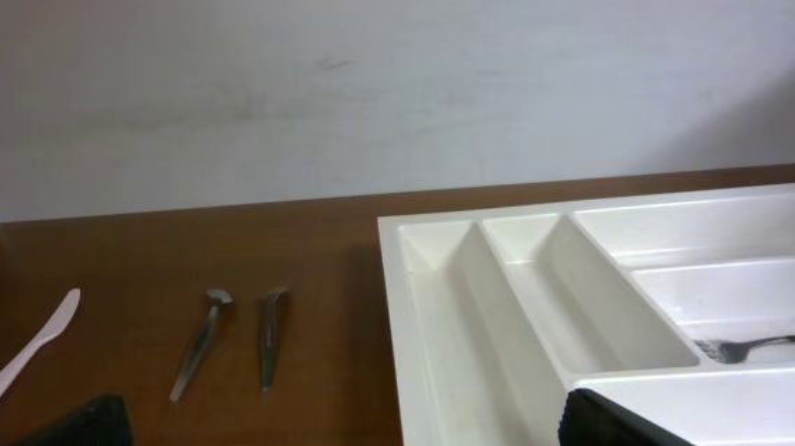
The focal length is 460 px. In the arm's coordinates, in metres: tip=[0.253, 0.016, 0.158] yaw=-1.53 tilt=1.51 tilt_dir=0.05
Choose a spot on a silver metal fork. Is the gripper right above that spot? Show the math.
Silver metal fork: at (728, 352)
Where the gripper would land: below the image
Gap right in the image ≈ 0.256 m
Gap up in the image ≈ 0.182 m
Image right, in the arm's axes = (cos(yaw), sin(yaw)) = (cos(-1.53), sin(-1.53)) = (0.041, -0.999)
Image up, in the arm's axes = (-sin(yaw), cos(yaw)) = (0.999, 0.041)
Move = gap right * image right + gap up * image up = 0.256 * (0.041, -0.999) + 0.182 * (0.999, 0.041) = (0.192, -0.248) m
Target = tip + move = (0.253, 0.016) + (0.192, -0.248) = (0.445, -0.232) m
Distance to move = sqrt(0.192^2 + (-0.248)^2) = 0.314 m
Lined up (within 0.02 m)? 0.314 >= 0.02, so no
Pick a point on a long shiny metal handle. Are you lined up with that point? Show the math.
Long shiny metal handle: at (201, 342)
Where the gripper would land: below the image
Gap right in the image ≈ -0.140 m
Gap up in the image ≈ 0.228 m
Image right, in the arm's axes = (cos(yaw), sin(yaw)) = (cos(-1.53), sin(-1.53)) = (0.041, -0.999)
Image up, in the arm's axes = (-sin(yaw), cos(yaw)) = (0.999, 0.041)
Move = gap right * image right + gap up * image up = -0.140 * (0.041, -0.999) + 0.228 * (0.999, 0.041) = (0.222, 0.149) m
Target = tip + move = (0.253, 0.016) + (0.222, 0.149) = (0.475, 0.165) m
Distance to move = sqrt(0.222^2 + 0.149^2) = 0.267 m
Lined up (within 0.02 m)? 0.267 >= 0.02, so no
